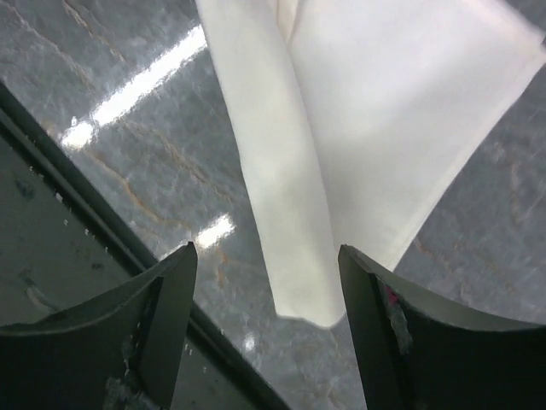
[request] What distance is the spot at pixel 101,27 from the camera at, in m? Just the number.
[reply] 0.20
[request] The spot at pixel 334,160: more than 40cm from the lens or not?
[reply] no
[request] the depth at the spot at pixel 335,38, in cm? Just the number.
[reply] 21
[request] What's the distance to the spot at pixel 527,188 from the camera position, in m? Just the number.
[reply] 0.25
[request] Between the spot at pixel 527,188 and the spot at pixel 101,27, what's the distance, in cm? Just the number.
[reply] 32
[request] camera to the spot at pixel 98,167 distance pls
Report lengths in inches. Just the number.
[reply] 9
